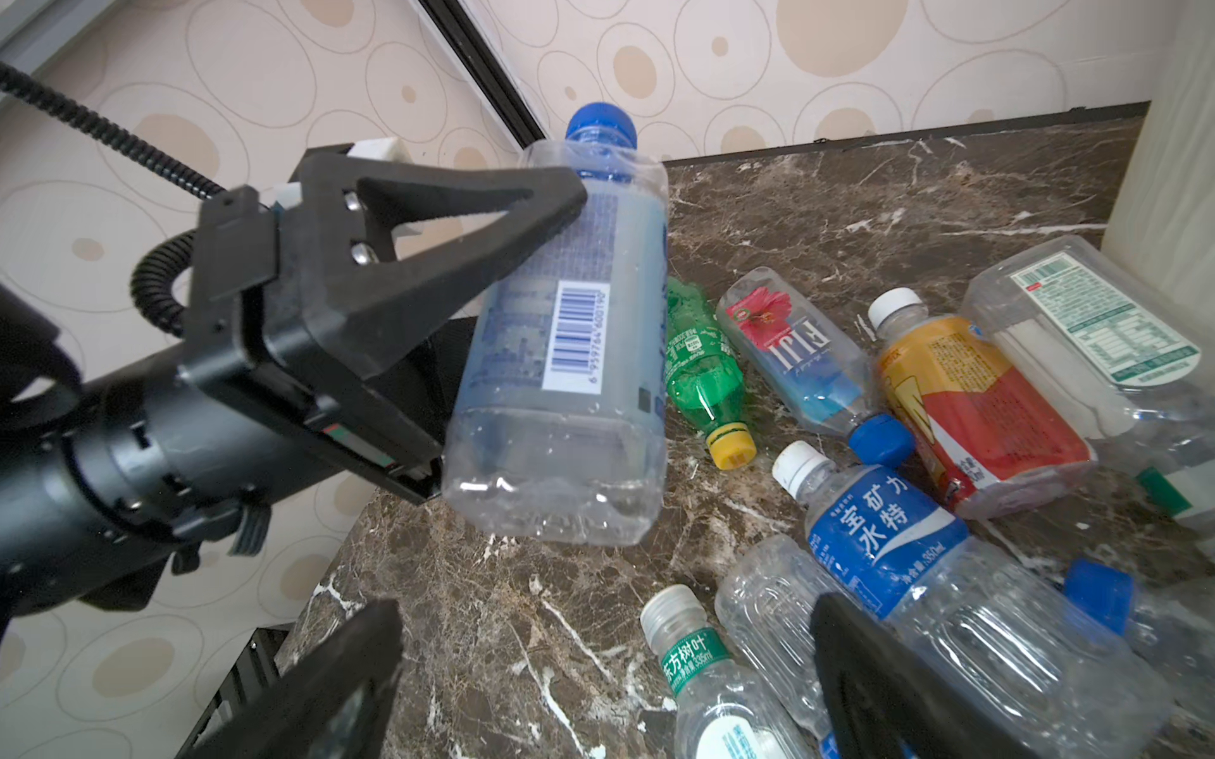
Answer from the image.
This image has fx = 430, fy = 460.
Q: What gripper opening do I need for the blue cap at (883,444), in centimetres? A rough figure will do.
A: 3 centimetres
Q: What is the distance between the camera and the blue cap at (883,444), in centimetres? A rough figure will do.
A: 24 centimetres
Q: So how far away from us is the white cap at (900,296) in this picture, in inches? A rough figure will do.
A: 11 inches
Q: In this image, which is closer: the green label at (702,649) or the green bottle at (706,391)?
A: the green label
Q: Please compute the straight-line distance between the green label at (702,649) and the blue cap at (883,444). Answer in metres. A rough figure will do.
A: 0.15 metres
